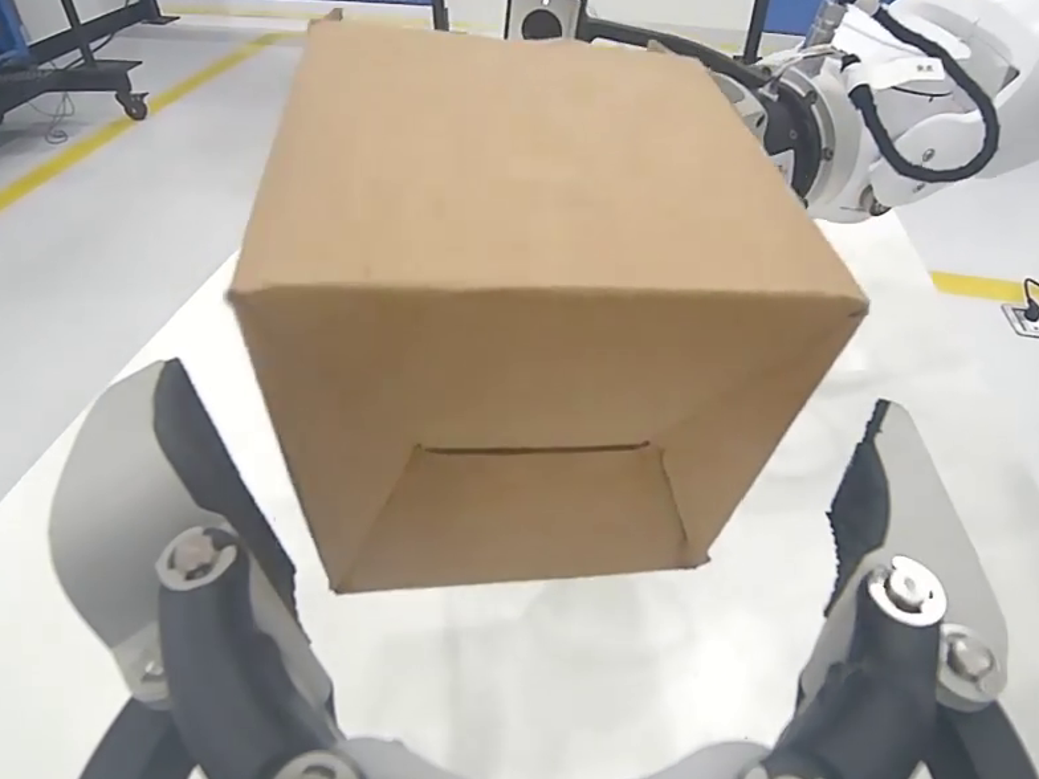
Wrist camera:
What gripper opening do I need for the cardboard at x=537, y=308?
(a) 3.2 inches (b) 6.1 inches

a

